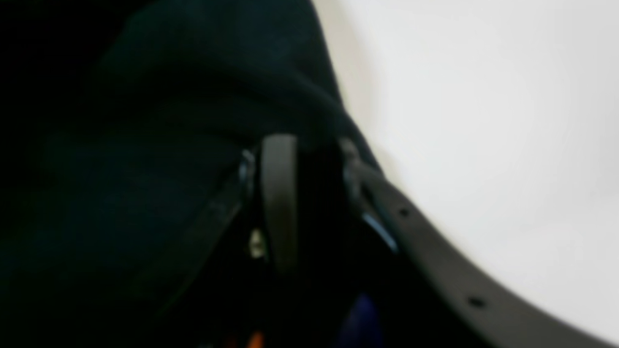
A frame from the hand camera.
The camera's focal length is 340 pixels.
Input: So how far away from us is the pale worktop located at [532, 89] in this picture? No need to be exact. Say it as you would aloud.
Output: thirteen centimetres
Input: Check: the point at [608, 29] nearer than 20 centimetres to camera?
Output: yes
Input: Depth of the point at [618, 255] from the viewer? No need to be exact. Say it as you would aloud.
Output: ten centimetres
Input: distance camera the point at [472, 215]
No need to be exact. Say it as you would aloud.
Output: twelve centimetres
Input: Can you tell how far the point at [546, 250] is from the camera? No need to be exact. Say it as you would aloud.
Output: eleven centimetres
